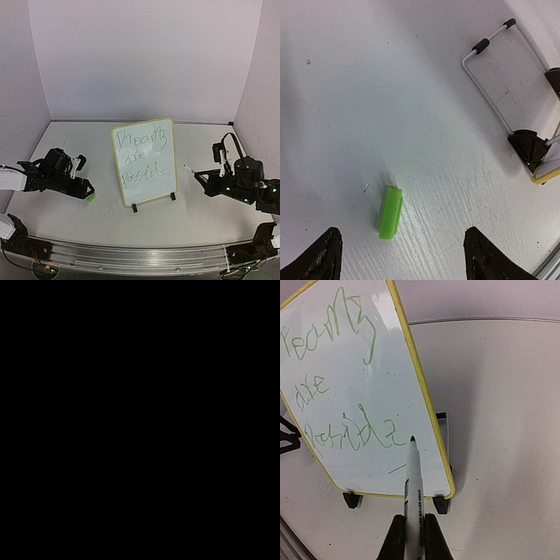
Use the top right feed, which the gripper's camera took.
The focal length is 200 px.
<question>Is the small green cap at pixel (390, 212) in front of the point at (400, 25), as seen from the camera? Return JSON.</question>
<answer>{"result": true}</answer>
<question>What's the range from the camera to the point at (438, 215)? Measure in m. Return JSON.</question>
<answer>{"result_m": 0.167}</answer>
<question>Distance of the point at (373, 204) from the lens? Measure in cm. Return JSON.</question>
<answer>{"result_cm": 14.8}</answer>
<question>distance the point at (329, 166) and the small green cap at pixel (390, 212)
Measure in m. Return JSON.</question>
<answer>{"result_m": 0.059}</answer>
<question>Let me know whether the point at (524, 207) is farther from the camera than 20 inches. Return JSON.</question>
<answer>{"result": false}</answer>
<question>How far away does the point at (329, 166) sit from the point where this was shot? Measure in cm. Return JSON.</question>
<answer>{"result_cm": 14.0}</answer>
